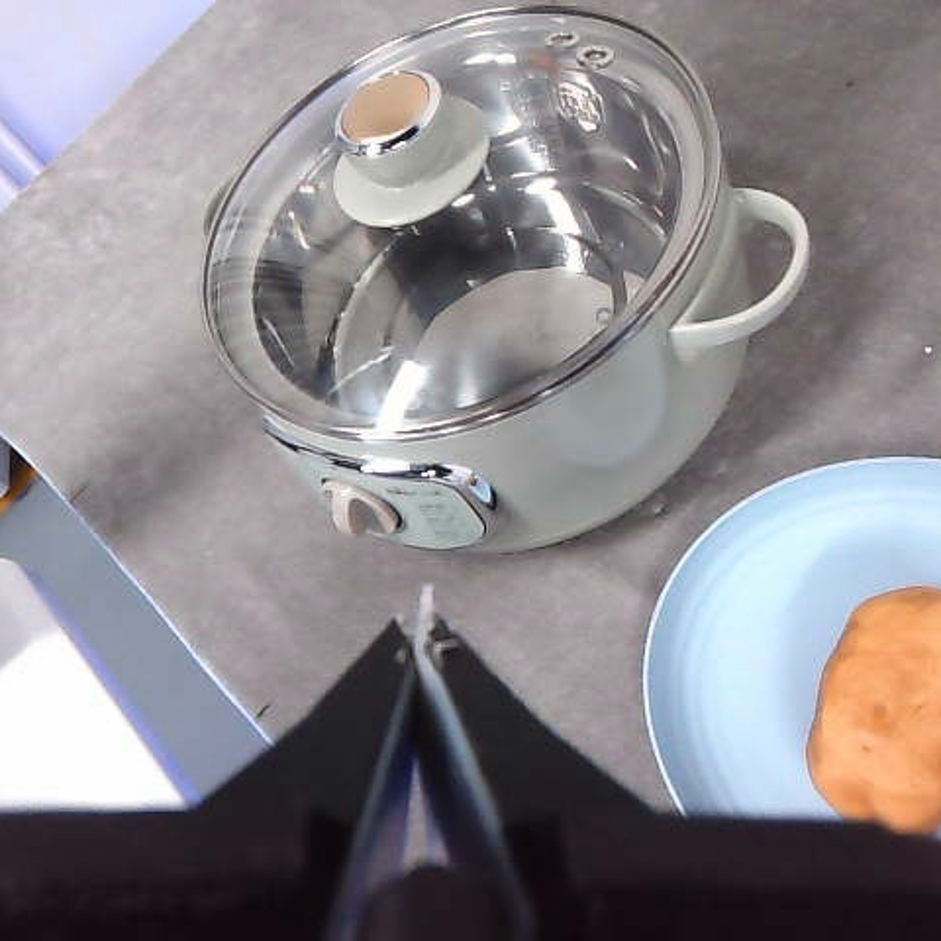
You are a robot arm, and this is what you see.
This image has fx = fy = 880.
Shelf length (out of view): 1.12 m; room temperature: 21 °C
How wide must the gripper open to fit around the steamer at <559, 422>? Roughly is fine.
23 centimeters
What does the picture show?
A gripper's view of a pale green electric pot with a glass lid, next to a blue plate holding a brownish-orange, potato-like item.
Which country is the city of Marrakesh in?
Morocco
what is distance of the potato at <906, 706> to the camera
Roughly is fine.
31 centimeters
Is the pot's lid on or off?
The lid is on the pot.
For the log: distance between the plate at <738, 608> and the potato at <906, 706>? Roughly is fine.
9 centimeters
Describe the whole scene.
A pale electric cooking pot with a clear lid sits on a grey surface. To its lower right is a light blue plate with a rounded brownish-orange food item on it. The dark jaws of a gripper reach in from the bottom edge.
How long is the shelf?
The shelf is 1.12 m long.
